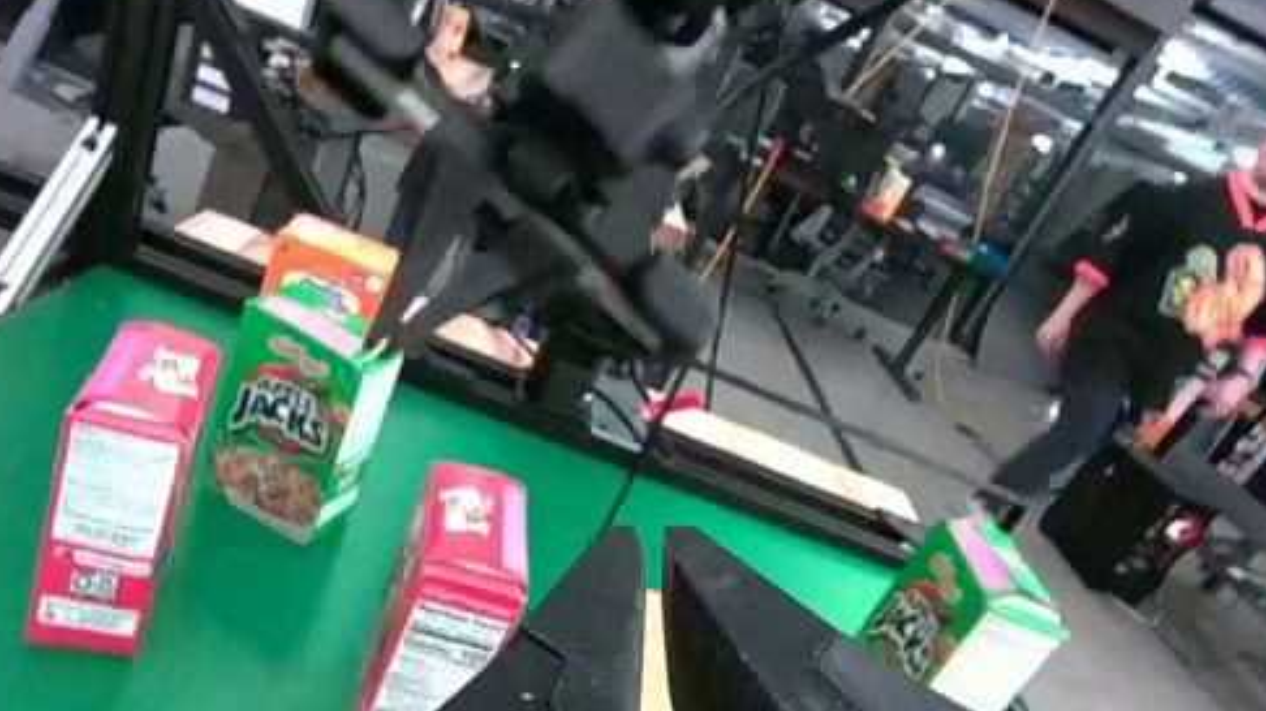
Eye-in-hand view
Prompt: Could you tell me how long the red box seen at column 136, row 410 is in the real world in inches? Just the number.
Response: 5.4

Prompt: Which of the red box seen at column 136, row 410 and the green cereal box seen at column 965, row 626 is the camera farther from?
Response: green cereal box

